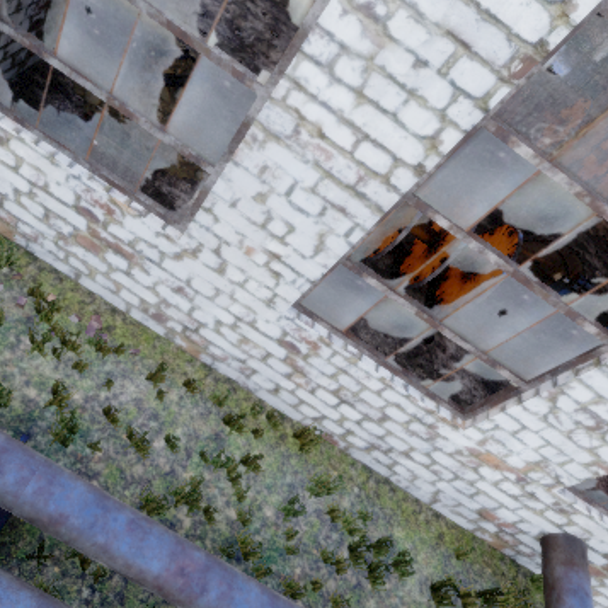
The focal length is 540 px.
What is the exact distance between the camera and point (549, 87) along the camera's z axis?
22186mm

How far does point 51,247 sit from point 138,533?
4.20 m

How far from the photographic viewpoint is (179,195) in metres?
9.29

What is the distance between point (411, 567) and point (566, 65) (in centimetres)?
3255

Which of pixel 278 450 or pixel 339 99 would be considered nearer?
pixel 339 99

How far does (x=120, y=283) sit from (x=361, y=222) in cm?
349

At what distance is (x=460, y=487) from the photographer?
8.51m

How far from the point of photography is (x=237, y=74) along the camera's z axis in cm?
526

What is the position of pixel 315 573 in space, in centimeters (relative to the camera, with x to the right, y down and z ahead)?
(11, 356, 718)

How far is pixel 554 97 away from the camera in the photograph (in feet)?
73.5

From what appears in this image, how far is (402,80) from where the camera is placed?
4.90 m

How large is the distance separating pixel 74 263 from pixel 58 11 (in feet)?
14.7

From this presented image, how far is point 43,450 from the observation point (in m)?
5.94

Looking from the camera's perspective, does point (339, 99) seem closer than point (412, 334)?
Yes

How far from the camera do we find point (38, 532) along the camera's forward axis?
5.45 meters

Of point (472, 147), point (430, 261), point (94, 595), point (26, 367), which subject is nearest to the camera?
point (94, 595)

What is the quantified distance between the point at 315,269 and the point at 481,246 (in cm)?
172

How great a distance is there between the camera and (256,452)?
7.68m

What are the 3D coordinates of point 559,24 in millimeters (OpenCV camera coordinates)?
(1813, -2036, 4454)

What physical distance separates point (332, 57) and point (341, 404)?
4.67 metres

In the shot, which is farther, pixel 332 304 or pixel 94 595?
pixel 332 304

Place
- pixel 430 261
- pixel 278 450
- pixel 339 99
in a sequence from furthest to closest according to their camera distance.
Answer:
pixel 430 261 > pixel 278 450 > pixel 339 99

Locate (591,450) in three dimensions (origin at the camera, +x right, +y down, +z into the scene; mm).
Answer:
(3453, 1831, 7345)
